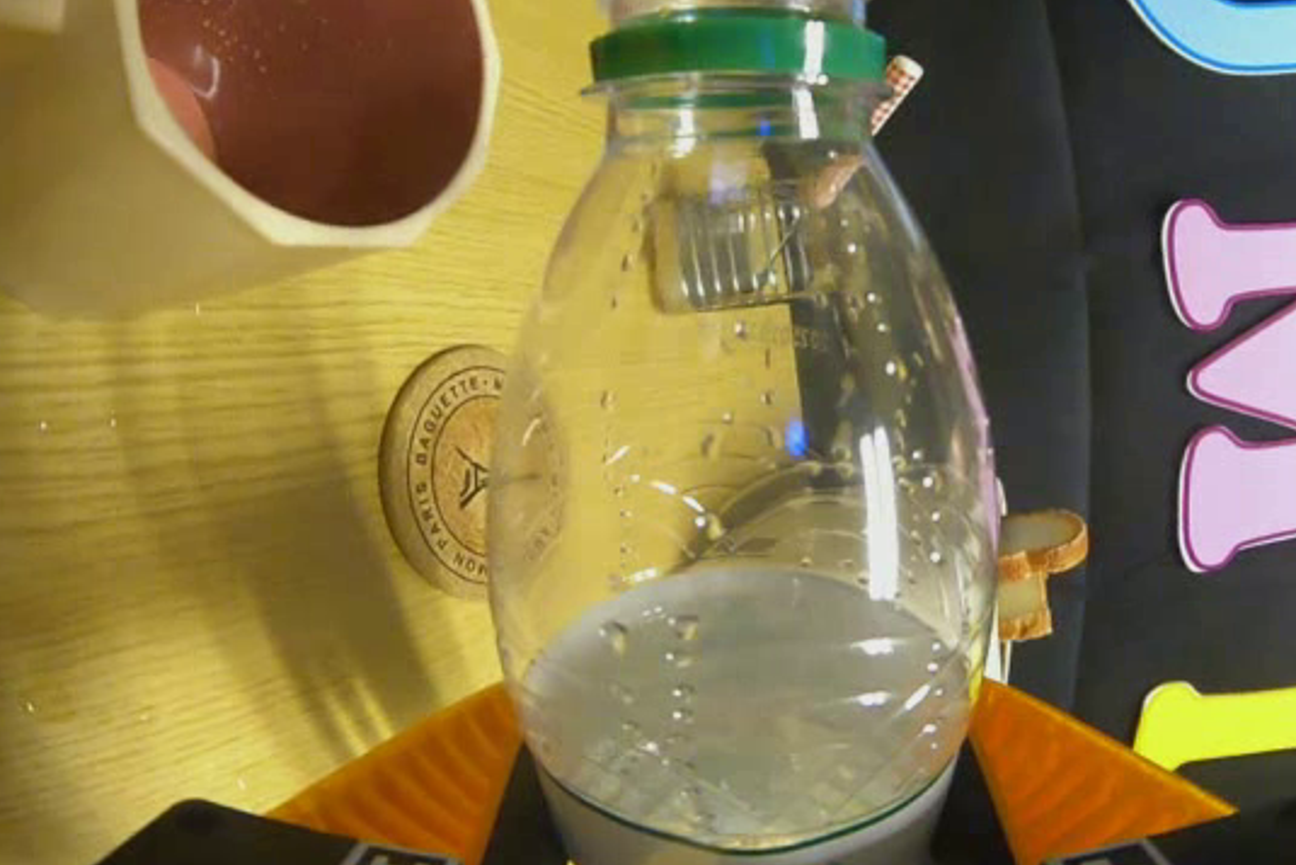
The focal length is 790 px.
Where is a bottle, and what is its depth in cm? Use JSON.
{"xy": [744, 459], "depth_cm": 7.9}
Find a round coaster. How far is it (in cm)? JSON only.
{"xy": [444, 466], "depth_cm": 24.1}
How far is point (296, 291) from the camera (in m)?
0.209
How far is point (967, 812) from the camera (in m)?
0.088
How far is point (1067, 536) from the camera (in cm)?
37.5
